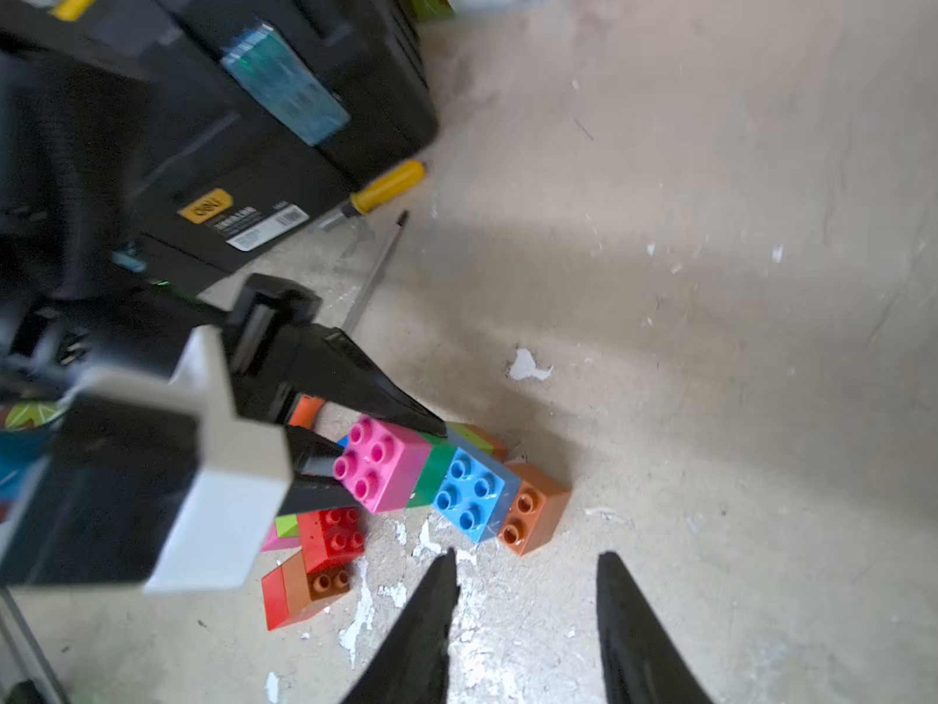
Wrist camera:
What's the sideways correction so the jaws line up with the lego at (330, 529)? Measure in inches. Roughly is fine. Left 5 inches.
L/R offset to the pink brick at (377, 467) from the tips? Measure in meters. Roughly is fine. Left 0.07 meters.
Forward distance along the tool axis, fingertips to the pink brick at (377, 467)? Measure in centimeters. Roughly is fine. About 7 centimeters.
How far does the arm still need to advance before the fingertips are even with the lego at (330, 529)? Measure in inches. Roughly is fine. About 5 inches.
